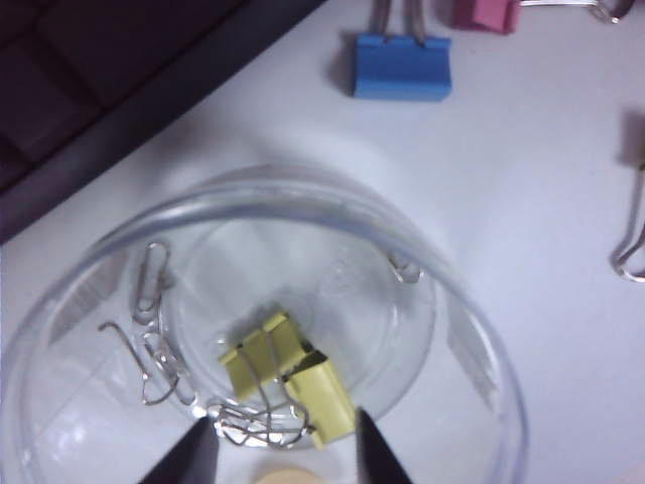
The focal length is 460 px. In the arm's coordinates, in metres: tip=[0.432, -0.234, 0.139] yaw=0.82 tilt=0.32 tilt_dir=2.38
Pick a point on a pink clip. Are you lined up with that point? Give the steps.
Pink clip: at (486, 15)
Going straight down, the gripper lands at: (300, 343)
Error right in the picture ≈ 0.046 m
Error up in the picture ≈ 0.092 m
Picture right, in the arm's axes = (cos(yaw), sin(yaw)) = (cos(0.82), sin(0.82)) = (0.682, 0.731)
Picture up, in the arm's axes = (-sin(yaw), cos(yaw)) = (-0.731, 0.682)
Move = error right × picture right + error up × picture up = 0.046 × (0.682, 0.731) + 0.092 × (-0.731, 0.682) = (-0.036, 0.096) m
Goal = tip + move = (0.432, -0.234) + (-0.036, 0.096) = (0.396, -0.138) m
Length of the move = √((-0.036)² + 0.096²) = 0.103 m
Lined up (within 0.02 m)? 0.103 ≥ 0.02, so no
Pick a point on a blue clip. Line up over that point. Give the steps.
Blue clip: at (402, 68)
Going straight down, the gripper lands at: (300, 343)
Error right in the picture ≈ 0.026 m
Error up in the picture ≈ 0.079 m
Picture right, in the arm's axes = (cos(yaw), sin(yaw)) = (cos(0.82), sin(0.82)) = (0.682, 0.731)
Picture up, in the arm's axes = (-sin(yaw), cos(yaw)) = (-0.731, 0.682)
Move = error right × picture right + error up × picture up = 0.026 × (0.682, 0.731) + 0.079 × (-0.731, 0.682) = (-0.040, 0.073) m
Goal = tip + move = (0.432, -0.234) + (-0.040, 0.073) = (0.392, -0.161) m
Length of the move = √((-0.040)² + 0.073²) = 0.083 m
Lined up already (within 0.02 m)? 0.083 ≥ 0.02, so no
